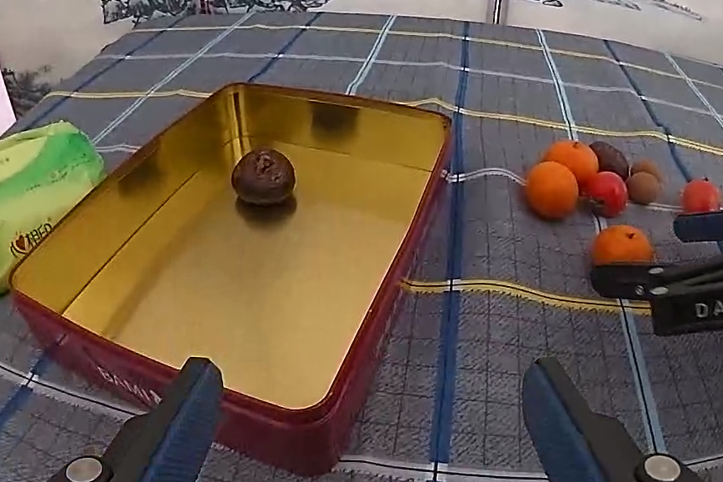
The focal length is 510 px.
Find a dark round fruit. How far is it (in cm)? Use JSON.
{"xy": [261, 178], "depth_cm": 32.1}
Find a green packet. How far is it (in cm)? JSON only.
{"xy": [2, 201], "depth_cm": 24.6}
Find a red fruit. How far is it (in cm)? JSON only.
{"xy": [701, 197], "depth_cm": 31.8}
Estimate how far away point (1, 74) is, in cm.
83.2
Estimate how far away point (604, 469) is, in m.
0.071
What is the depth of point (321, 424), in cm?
17.3
